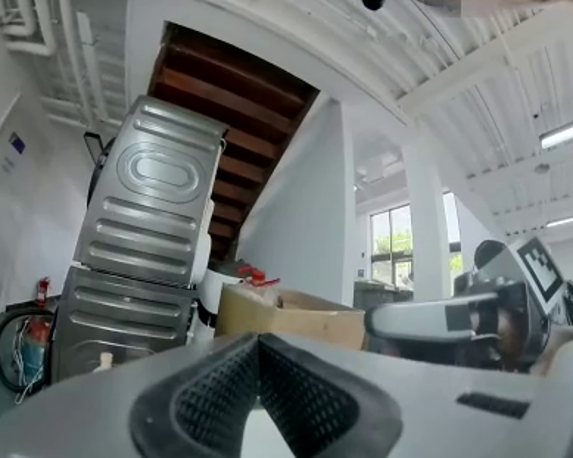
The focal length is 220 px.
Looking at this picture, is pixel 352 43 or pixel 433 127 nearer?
pixel 352 43

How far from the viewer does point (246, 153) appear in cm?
199.0

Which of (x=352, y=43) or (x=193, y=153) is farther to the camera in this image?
(x=352, y=43)

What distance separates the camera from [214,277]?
1.520m

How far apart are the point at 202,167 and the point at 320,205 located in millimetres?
899

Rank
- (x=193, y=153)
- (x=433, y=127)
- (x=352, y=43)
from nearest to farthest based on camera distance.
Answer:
(x=193, y=153), (x=352, y=43), (x=433, y=127)

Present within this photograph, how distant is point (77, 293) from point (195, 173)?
0.704 metres

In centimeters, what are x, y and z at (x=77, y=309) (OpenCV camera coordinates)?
(-76.1, 30.6, 58.5)

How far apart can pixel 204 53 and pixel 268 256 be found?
1770mm

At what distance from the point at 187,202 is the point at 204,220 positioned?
0.141 metres

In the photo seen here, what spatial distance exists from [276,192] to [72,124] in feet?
8.140

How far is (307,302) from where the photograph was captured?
130.0 centimetres

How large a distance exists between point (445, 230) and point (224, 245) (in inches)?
95.96

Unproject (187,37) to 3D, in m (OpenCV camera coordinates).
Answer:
(-0.688, -1.428, 1.234)

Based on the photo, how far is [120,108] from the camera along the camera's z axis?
1.923 metres

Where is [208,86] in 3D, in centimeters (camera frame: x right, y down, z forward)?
(-59.4, -114.1, 151.1)

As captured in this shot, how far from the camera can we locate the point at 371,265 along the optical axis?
217.61 inches

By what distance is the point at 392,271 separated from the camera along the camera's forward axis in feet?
16.418

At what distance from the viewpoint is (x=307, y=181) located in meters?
1.807

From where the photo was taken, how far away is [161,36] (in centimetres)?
105.4

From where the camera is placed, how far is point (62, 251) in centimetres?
208.6

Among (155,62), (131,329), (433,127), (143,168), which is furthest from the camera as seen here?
(433,127)

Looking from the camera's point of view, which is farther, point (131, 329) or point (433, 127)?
point (433, 127)
